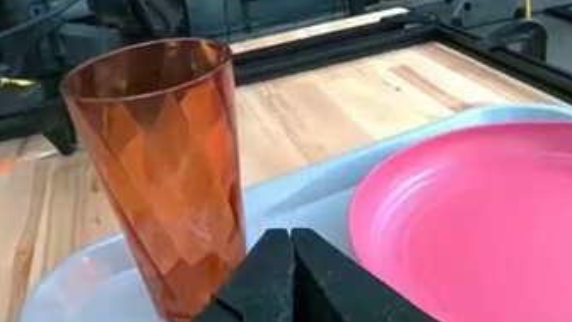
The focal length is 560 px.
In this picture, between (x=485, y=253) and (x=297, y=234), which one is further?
(x=485, y=253)

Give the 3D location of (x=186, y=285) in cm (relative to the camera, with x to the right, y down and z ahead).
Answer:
(-5.6, 7.0, 31.1)

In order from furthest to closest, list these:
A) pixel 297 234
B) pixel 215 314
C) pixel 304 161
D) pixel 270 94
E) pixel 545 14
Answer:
pixel 545 14 > pixel 270 94 > pixel 304 161 > pixel 297 234 > pixel 215 314

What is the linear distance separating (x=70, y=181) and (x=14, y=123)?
0.544 feet

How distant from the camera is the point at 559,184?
40.5cm

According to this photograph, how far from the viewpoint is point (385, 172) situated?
0.405 metres

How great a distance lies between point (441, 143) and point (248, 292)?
0.376 meters

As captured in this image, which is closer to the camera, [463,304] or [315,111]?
[463,304]

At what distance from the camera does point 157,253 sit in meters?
0.298

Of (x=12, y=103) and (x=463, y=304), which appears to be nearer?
(x=463, y=304)

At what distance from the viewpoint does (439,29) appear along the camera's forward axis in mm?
739

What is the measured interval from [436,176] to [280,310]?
363mm

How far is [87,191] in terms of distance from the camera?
50.3 cm

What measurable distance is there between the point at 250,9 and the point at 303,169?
3272mm

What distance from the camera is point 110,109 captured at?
25.3 cm

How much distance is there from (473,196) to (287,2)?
326.0cm

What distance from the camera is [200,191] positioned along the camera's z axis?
11.24 inches

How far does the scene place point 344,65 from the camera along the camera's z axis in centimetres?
70.1

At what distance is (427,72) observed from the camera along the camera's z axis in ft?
2.140

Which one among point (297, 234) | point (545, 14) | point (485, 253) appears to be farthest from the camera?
point (545, 14)

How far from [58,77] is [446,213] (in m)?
0.369

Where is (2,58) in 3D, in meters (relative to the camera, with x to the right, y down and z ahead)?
(-0.293, -0.106, 0.550)

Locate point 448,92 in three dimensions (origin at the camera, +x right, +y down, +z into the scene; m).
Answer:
(0.169, -0.072, 0.598)
